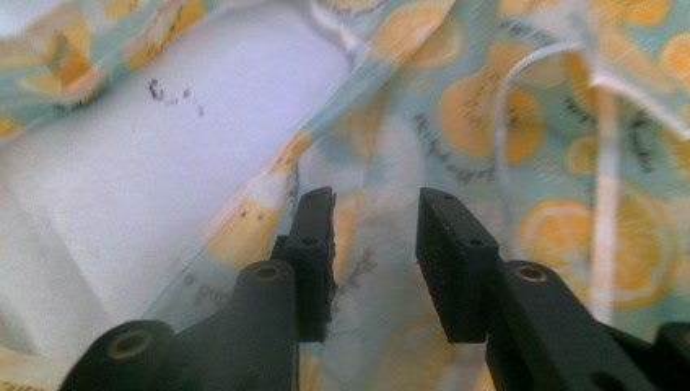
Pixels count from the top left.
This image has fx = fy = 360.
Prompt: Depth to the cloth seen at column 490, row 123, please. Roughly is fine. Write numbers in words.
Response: Fourteen centimetres

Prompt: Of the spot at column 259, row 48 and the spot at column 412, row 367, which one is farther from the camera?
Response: The spot at column 259, row 48

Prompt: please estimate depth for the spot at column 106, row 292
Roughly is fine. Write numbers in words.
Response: Eleven centimetres

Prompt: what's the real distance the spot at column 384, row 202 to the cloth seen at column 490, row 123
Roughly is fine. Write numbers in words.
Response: Six centimetres

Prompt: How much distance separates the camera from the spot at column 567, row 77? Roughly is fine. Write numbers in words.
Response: Fourteen centimetres

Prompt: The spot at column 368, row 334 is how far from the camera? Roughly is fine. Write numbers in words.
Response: Eleven centimetres

